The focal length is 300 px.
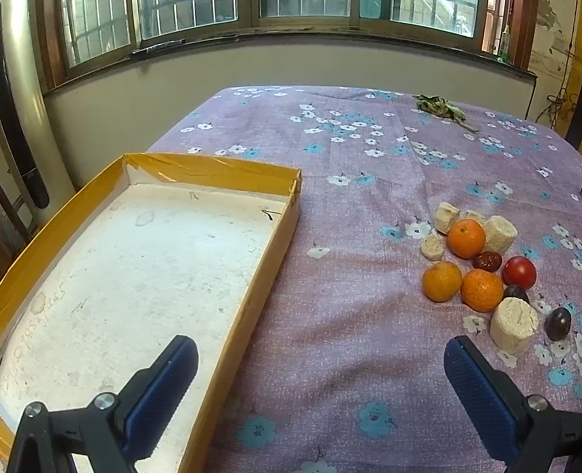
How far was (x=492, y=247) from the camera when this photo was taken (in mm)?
224

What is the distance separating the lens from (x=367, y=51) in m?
1.069

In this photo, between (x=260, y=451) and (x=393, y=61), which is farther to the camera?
(x=393, y=61)

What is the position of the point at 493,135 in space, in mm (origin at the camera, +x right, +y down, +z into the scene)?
(395, -209, 467)

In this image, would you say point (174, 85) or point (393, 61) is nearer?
point (393, 61)

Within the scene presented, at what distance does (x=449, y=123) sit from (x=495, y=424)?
0.570 meters

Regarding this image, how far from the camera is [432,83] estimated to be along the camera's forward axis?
1.100m

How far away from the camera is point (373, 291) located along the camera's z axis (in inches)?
8.44

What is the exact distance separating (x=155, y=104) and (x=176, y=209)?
1.358 m

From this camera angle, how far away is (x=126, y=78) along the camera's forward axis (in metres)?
1.226

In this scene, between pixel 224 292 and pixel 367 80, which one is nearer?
pixel 224 292

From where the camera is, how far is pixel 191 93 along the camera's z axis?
128.2cm

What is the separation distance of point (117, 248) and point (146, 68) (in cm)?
138.8

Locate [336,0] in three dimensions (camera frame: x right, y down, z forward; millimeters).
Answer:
(176, -1103, 1053)

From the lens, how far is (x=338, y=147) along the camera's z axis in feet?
1.313

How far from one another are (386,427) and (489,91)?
1.495 m

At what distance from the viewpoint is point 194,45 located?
112.3cm
